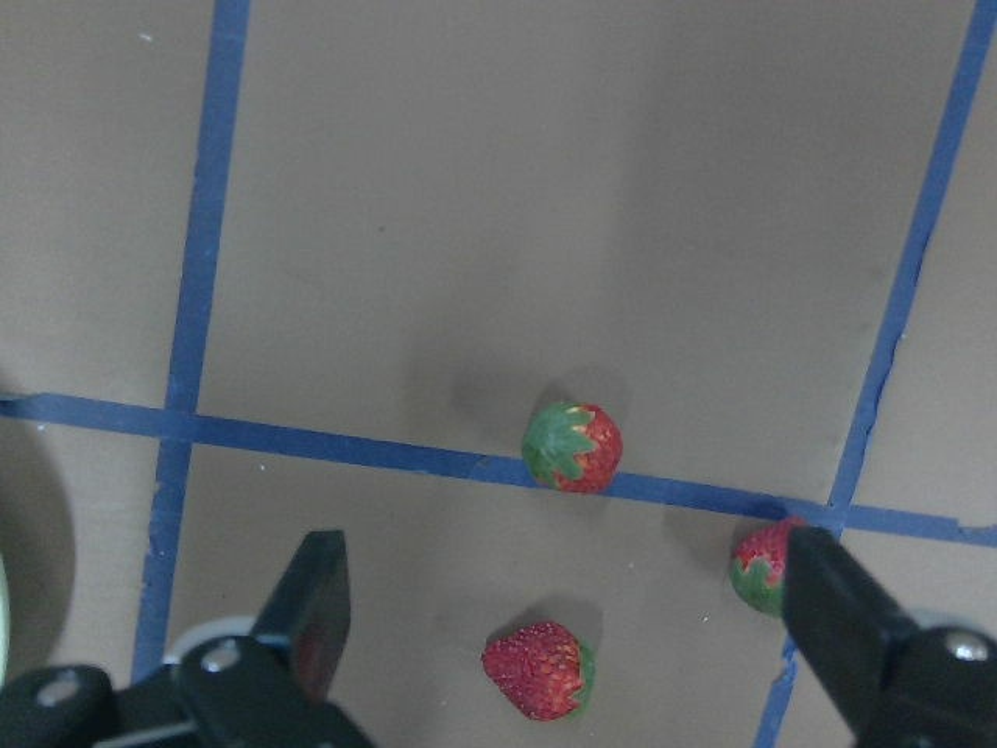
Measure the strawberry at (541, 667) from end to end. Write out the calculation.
Physical size ≈ 3.3 cm
Edges: (510, 636), (581, 707)
Apparent size = √((581 - 510)² + (707 - 636)²) = 100 px
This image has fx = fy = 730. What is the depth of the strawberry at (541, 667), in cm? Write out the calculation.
Depth = focal length · physical size / apparent size = 730 · 3.3 / 100 = 24.1 cm
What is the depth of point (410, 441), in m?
0.247
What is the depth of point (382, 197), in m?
0.229
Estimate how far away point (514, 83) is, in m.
0.228
